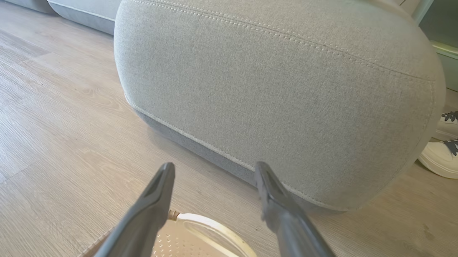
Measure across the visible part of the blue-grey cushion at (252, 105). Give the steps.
Physical size ~ 53.1 cm
Opposite edges: (131, 105), (443, 105)
Apparent size = 443 - 131 = 312 px
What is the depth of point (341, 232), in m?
0.43
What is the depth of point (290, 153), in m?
0.31
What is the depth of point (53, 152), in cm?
48.9
